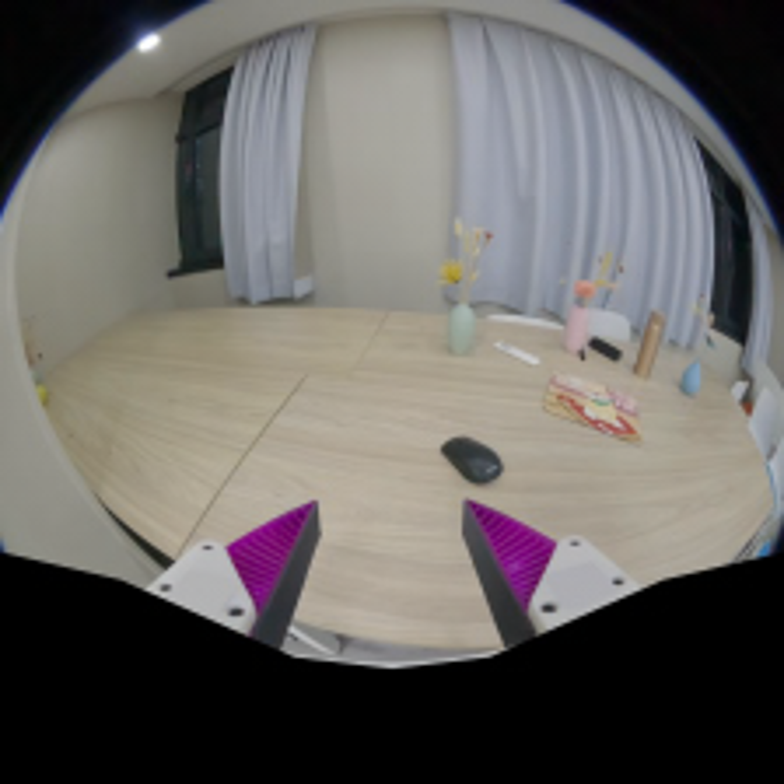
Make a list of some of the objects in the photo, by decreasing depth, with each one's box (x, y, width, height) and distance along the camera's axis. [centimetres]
white chair: [588, 308, 42, 35], 126.5 cm
black rectangular object: [588, 336, 35, 24], 82.4 cm
pink vase: [564, 304, 24, 53], 78.4 cm
green vase: [448, 304, 28, 53], 72.4 cm
pink flower: [574, 280, 21, 21], 68.5 cm
yellow flower: [441, 259, 21, 25], 67.4 cm
black computer mouse: [441, 438, 63, 45], 43.5 cm

